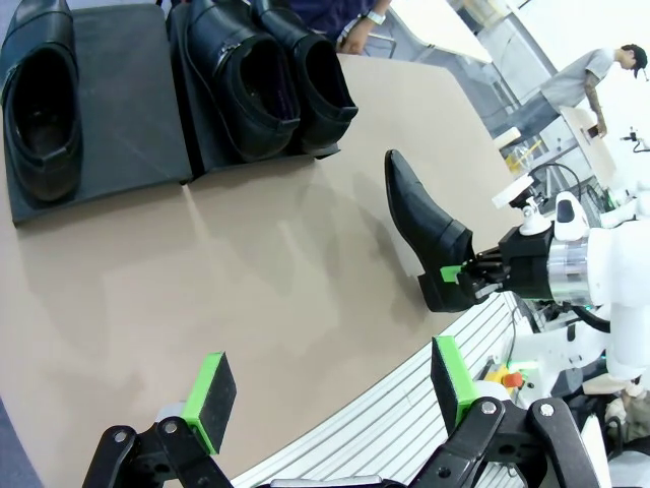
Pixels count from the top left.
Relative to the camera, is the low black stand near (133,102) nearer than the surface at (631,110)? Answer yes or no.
yes
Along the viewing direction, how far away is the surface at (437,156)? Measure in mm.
It's roughly 785mm from the lens.
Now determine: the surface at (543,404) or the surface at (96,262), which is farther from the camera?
The farther one is the surface at (96,262).
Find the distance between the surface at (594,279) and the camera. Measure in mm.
323mm, roughly.
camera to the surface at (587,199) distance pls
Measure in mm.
The camera is 1937mm from the surface at (587,199).
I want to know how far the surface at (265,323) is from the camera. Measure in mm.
Looks like 452mm.
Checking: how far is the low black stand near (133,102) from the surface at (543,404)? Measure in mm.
My estimate is 441mm.
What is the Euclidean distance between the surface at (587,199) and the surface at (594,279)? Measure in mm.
Roughly 2149mm in a straight line.
